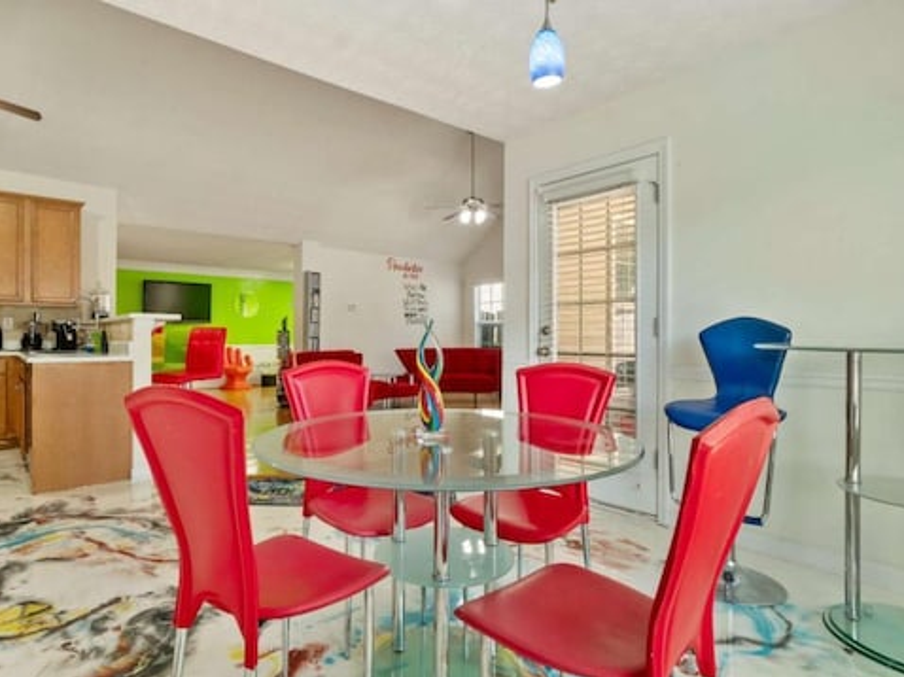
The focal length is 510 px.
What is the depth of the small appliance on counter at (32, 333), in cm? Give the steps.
Opposite edges: (33, 312), (33, 351)
Real span ≈ 38.8 cm
Apparent span = 351 - 312 = 39 px
Depth = focal length × real span / apparent span = 510 × 38.8 / 39 = 507.4 cm
